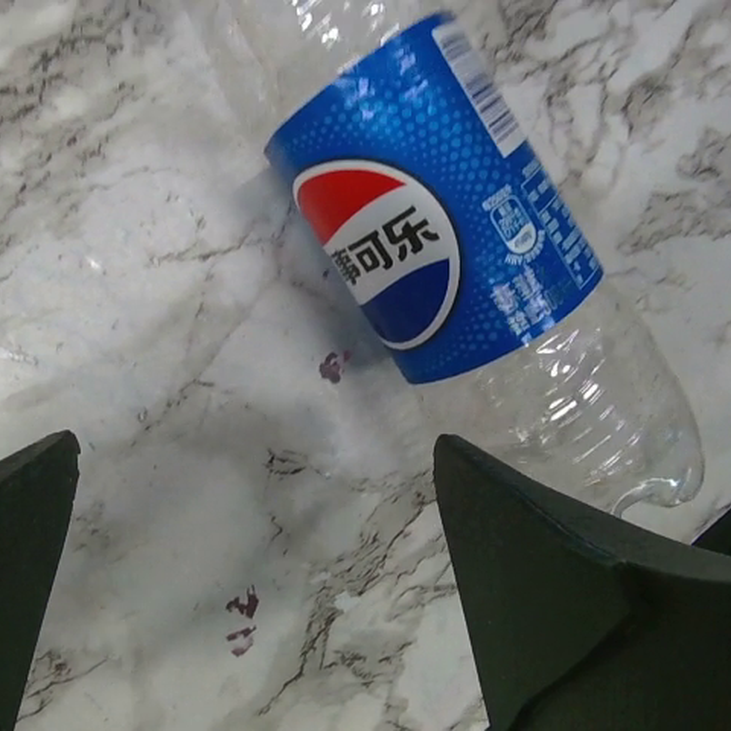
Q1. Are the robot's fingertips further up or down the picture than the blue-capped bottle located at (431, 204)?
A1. down

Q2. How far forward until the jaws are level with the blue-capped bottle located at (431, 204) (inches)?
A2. 1.5 inches

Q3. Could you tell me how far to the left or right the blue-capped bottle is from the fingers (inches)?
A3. right: 1.6 inches

